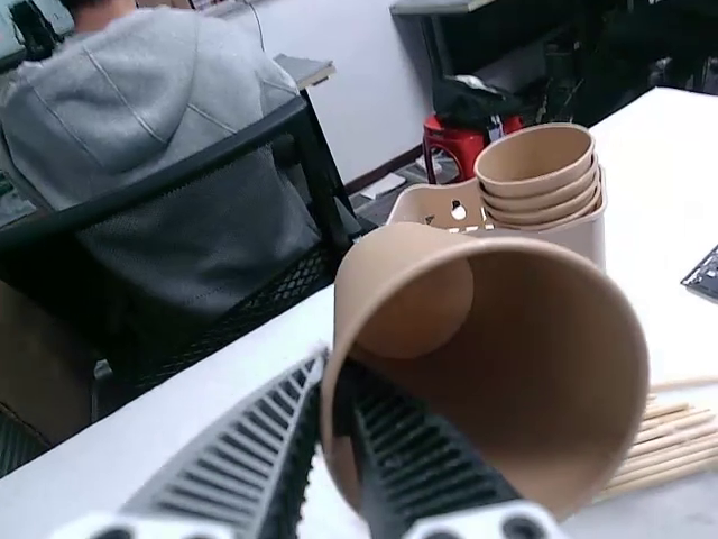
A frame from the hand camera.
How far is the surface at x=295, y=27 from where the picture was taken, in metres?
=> I'd estimate 1.804 m.
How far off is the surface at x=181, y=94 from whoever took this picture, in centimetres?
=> It's about 76.6 cm away.
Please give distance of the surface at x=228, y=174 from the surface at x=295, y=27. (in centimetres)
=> Close to 132.1 cm.
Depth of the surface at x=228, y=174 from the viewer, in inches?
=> Somewhere near 27.2 in.
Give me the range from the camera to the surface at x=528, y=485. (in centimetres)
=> 12.6 cm from the camera.
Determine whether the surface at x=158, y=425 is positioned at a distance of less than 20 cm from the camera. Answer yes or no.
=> no
